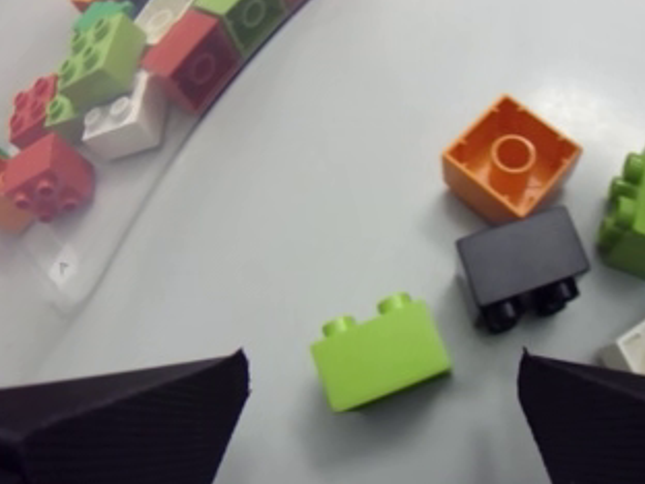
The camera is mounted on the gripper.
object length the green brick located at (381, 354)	31 mm
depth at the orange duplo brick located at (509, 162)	145 mm
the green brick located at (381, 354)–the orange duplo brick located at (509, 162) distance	75 mm
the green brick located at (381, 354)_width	18 mm
